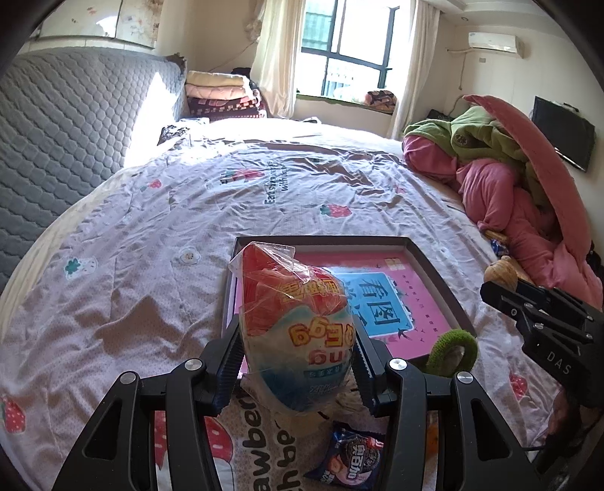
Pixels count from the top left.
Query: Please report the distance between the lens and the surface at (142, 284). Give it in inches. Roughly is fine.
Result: 11 in
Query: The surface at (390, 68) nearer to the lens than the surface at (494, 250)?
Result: No
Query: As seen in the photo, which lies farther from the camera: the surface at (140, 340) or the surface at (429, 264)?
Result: The surface at (429, 264)
